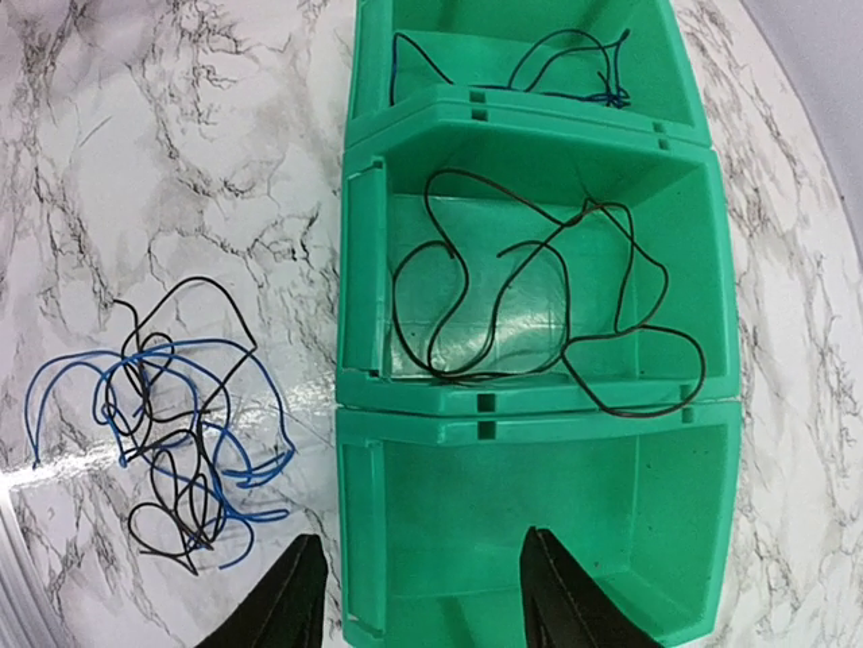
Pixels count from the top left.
end effector to the green bin at (441, 496) axial	4.2 in
lateral correction for the green bin at (441, 496)	right
forward TCP travel left to the marble at (171, 131)	8.0 in
lateral gap from the jaws to the marble at (171, 131)	5.9 in left
the marble at (171, 131) vertical alignment error from the gripper axis, hand camera	3.4 in up
